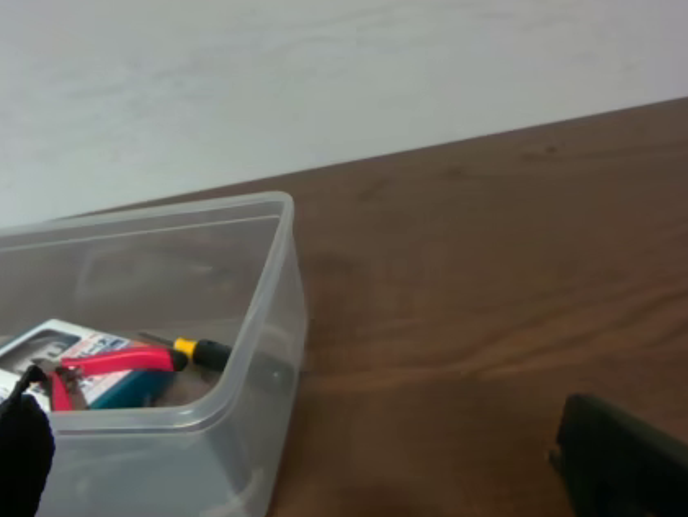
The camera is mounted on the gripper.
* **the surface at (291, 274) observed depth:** 12.6 in
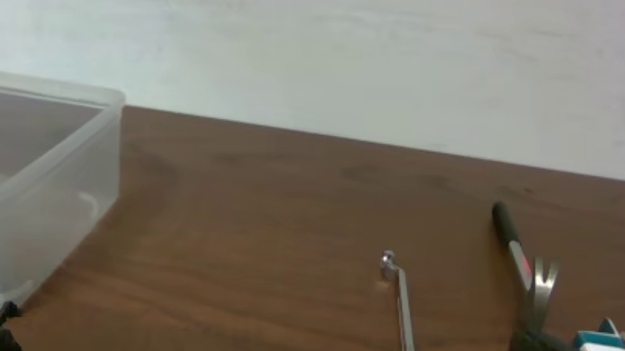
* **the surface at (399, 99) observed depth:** 23.7 in
